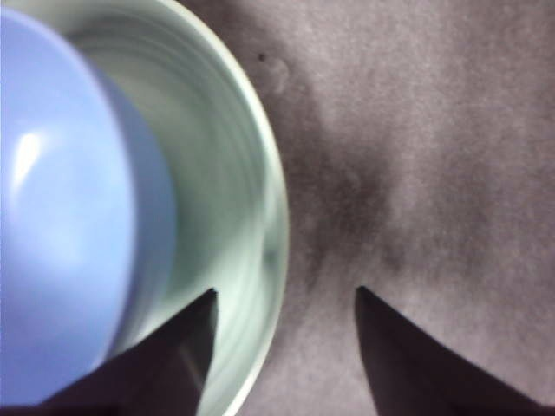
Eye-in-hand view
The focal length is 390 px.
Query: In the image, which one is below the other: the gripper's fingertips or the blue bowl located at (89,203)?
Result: the gripper's fingertips
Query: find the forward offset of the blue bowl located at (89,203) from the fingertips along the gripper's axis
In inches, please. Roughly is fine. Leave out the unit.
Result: 2
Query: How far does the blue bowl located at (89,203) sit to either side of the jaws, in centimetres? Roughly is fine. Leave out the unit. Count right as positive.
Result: -8
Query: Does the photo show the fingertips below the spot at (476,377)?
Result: no
